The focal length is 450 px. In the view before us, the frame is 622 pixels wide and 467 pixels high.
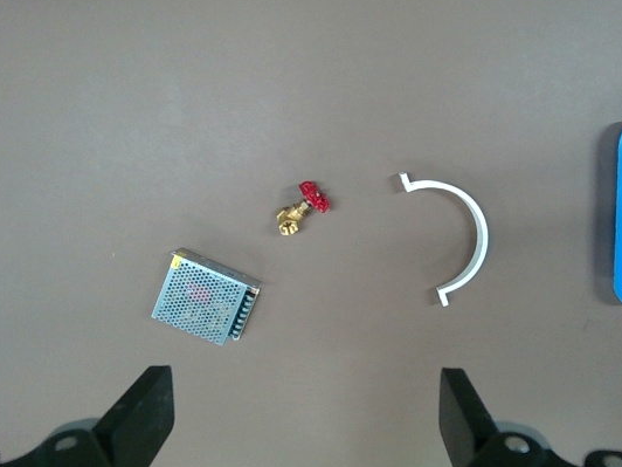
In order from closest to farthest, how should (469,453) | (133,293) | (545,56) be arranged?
1. (469,453)
2. (545,56)
3. (133,293)

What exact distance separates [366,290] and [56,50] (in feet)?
1.798

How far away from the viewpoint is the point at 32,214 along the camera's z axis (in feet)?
2.210

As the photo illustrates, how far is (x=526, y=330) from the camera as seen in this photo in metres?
0.662

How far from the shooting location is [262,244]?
66.2 cm

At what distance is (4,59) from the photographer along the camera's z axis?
638 mm

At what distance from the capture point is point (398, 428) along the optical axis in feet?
2.298

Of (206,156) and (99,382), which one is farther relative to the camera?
(99,382)

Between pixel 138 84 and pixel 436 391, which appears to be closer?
pixel 138 84

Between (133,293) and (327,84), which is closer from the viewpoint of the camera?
(327,84)

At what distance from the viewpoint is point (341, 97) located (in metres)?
0.621

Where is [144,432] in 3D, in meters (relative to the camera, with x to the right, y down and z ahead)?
(-0.047, 0.057, 0.133)

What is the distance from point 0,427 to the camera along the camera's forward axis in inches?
28.96

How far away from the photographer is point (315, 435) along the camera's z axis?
0.710 metres

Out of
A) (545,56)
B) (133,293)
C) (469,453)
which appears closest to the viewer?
(469,453)

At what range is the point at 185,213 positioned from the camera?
0.661m

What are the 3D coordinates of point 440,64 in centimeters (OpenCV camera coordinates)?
(17.7, -23.1, 60.6)

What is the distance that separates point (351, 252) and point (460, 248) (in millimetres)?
158

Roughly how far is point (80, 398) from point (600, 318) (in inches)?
31.49

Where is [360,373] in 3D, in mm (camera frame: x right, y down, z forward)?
(76, 212, 688)

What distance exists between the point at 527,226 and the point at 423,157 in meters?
0.182

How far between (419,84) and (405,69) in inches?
1.11

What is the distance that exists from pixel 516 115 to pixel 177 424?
683 millimetres
